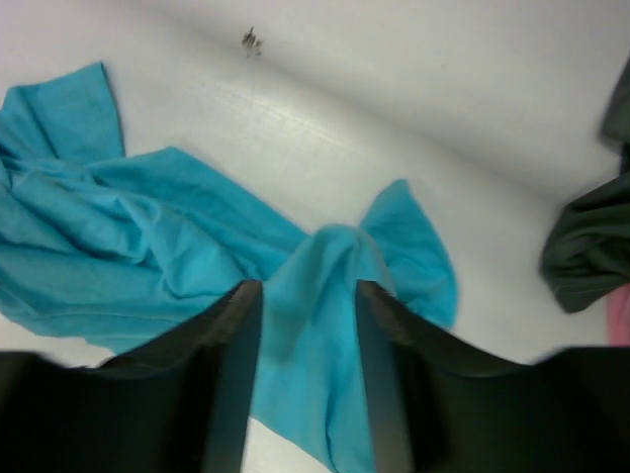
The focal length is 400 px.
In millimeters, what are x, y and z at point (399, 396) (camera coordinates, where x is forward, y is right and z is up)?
(71, 15, -29)

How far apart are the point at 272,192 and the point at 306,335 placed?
0.108 metres

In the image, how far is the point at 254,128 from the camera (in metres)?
0.294

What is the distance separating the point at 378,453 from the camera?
95 millimetres

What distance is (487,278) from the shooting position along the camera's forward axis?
0.284 meters

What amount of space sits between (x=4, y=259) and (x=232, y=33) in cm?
21.7

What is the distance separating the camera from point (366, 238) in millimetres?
254

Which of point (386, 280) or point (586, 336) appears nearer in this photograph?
point (386, 280)

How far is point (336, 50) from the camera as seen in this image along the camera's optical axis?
0.287 m

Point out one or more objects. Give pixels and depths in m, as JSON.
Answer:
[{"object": "shirt", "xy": [311, 325], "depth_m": 0.249}]

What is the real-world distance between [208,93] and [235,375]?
253 mm

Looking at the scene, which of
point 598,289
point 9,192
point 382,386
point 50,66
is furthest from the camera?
point 50,66

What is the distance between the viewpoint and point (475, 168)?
0.927ft

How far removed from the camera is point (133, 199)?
255 millimetres

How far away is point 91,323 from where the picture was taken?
10.37 inches

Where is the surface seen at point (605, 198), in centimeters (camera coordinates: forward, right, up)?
(26.0, 18.9, 2.5)

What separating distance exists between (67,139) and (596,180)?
1.273ft
